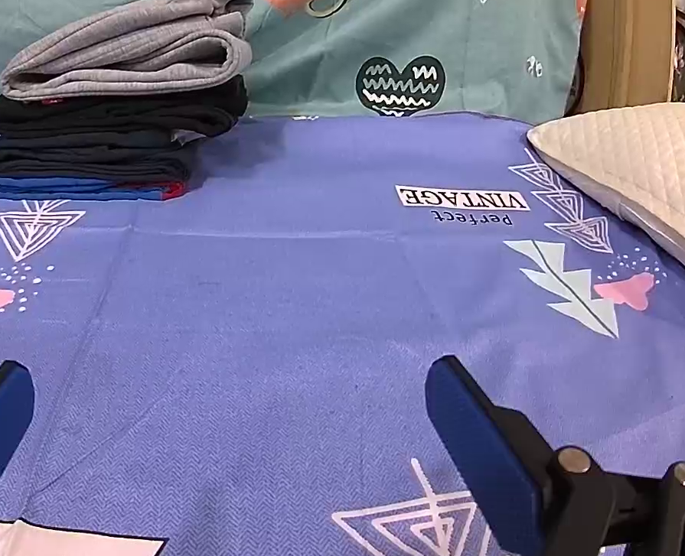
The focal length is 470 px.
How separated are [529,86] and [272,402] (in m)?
0.71

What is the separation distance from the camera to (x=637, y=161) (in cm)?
47.4

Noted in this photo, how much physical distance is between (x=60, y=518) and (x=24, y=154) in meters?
0.37

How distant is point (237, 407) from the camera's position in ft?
0.83

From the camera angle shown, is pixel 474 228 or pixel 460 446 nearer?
pixel 460 446

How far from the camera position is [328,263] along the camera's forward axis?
39.4cm

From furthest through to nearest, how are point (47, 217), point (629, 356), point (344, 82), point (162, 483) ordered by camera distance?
point (344, 82) > point (47, 217) > point (629, 356) > point (162, 483)

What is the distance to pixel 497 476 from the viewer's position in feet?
0.27

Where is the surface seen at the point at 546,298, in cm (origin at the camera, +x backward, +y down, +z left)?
(-39.6, 2.2, -18.4)

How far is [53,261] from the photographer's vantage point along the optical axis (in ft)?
1.12

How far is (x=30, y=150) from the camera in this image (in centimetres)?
37.8

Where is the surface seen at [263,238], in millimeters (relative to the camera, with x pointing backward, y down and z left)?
(-412, -35, 69)

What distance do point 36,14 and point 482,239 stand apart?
2.138ft

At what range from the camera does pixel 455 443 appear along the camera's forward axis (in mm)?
101

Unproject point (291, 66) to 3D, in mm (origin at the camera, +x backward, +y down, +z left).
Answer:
(-617, -296, 64)

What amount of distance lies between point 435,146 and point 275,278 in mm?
342

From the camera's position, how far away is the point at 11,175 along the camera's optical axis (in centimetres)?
38.5

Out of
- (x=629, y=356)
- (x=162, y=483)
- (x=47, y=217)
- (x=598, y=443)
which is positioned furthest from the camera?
(x=47, y=217)

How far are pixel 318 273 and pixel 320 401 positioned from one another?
0.14 metres

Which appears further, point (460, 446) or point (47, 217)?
point (47, 217)

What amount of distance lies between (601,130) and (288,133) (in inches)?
16.78

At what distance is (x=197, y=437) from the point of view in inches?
9.12
